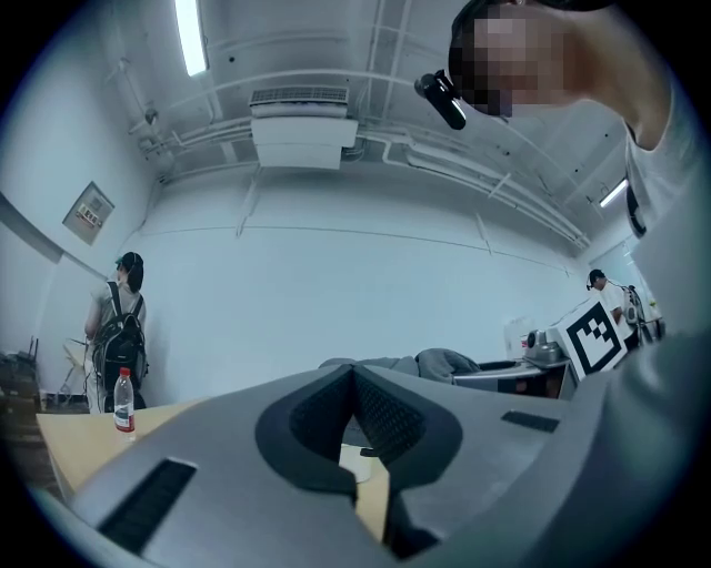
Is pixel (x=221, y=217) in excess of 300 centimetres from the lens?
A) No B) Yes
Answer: A
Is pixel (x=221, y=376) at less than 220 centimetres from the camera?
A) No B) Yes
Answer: B
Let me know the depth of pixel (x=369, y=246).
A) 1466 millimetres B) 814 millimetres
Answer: A
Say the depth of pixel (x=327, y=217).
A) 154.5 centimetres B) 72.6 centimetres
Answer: A
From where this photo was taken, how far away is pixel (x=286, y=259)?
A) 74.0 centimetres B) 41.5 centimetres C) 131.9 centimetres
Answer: C
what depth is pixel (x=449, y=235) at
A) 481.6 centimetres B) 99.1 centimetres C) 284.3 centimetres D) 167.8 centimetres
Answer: D
